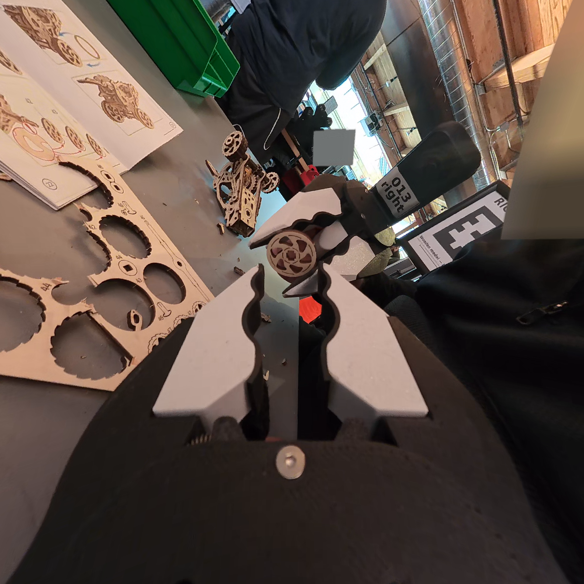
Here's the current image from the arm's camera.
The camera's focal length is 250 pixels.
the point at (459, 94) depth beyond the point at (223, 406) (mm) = 2966
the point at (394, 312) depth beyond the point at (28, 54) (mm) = 139
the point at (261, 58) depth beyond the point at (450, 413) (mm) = 1018
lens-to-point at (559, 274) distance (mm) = 216
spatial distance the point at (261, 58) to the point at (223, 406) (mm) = 1471
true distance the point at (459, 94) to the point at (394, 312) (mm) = 4163
